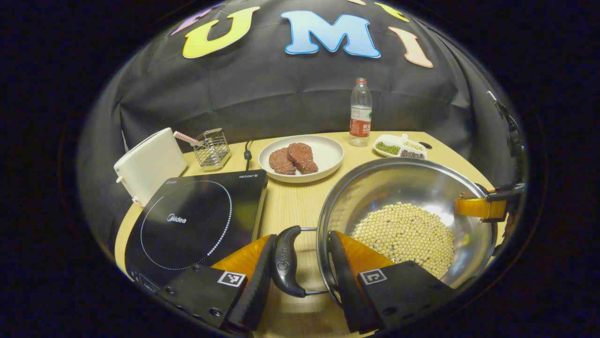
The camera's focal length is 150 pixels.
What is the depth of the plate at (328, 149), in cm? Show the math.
True span ≈ 20.6 cm
Edge pixels: (258, 159), (341, 159)
Span in pixels = 341 − 258 = 83 px
Depth = focal length × true span / span in pixels = 150 × 20.6 / 83 = 37.2 cm
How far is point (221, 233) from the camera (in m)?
0.152
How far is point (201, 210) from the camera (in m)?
0.184
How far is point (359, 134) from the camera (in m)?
0.391
